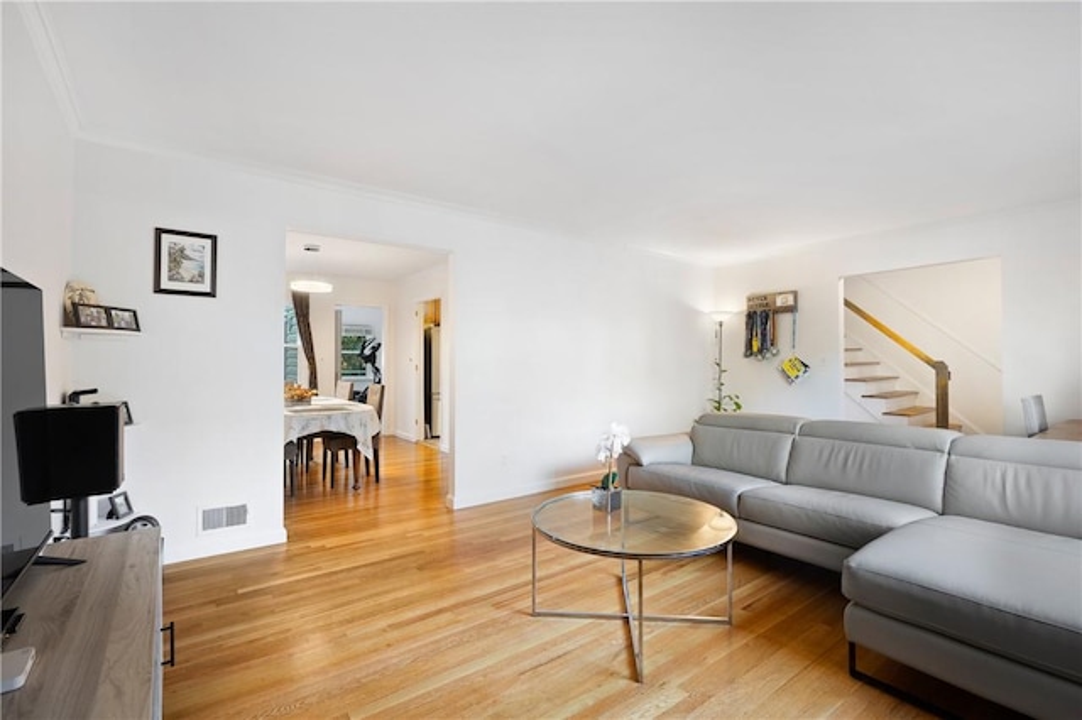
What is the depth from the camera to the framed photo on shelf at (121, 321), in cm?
281.3
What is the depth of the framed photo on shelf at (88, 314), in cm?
264.7
